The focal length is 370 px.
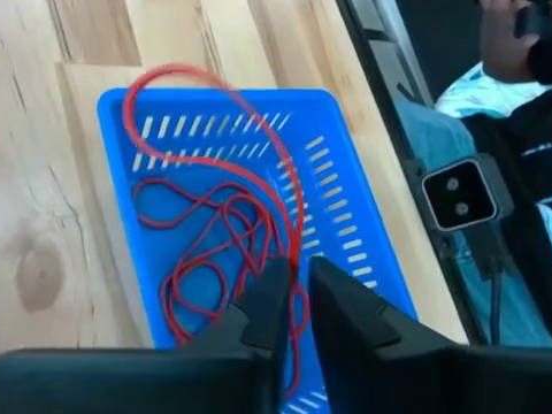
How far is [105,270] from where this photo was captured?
164mm

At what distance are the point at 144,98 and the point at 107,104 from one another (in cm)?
1.4

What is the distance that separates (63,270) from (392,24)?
2.29m

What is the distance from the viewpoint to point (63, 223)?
161 mm

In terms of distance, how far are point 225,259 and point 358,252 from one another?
67 millimetres

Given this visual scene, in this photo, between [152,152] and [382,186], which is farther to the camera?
[382,186]

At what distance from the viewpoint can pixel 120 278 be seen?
0.17 meters

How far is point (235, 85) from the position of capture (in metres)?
0.23

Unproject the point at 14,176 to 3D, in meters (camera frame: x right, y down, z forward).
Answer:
(-0.113, -0.013, 0.157)

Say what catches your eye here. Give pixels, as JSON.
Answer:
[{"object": "red rubber band", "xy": [185, 75]}]

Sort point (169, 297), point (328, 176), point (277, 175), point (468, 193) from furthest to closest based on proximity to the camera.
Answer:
point (468, 193), point (277, 175), point (328, 176), point (169, 297)

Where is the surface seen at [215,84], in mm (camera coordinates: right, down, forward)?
(-37, -74, 226)

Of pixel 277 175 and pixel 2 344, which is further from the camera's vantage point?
pixel 277 175

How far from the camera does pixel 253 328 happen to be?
64mm

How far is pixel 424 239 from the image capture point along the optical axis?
282 millimetres

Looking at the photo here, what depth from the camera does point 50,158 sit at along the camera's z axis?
166mm

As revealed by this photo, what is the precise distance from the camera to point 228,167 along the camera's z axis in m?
0.20

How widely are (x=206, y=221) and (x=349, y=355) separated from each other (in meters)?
0.13
